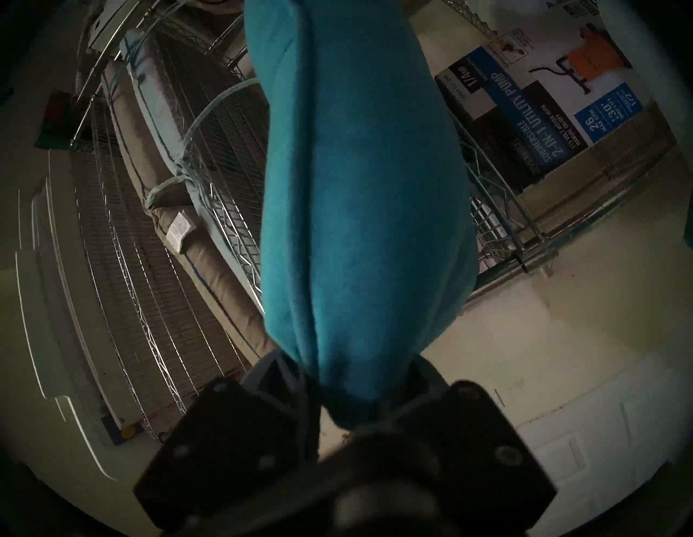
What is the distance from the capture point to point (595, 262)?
62.6cm

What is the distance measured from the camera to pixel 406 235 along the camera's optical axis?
8.4 cm

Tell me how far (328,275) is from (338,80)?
0.217ft

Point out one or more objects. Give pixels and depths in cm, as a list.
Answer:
- cushion [360,169]: 8.2 cm

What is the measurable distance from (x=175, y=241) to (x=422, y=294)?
22.89 inches

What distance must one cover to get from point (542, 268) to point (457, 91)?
574mm

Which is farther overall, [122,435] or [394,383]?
[122,435]

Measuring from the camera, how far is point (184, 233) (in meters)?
0.506

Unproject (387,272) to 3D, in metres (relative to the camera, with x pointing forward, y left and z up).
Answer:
(0.084, -0.014, -0.002)

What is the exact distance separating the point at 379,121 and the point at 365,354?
0.251 ft

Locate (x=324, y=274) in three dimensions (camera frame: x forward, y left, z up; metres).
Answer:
(0.086, 0.007, -0.003)

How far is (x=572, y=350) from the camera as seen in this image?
2.157 ft

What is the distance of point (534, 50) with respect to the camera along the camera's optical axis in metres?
0.281

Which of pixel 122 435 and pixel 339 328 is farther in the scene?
pixel 122 435

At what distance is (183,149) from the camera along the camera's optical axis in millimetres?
478

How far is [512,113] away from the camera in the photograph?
306 millimetres

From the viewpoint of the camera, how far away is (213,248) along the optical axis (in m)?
0.541

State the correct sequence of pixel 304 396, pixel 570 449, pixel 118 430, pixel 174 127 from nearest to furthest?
pixel 304 396, pixel 174 127, pixel 118 430, pixel 570 449
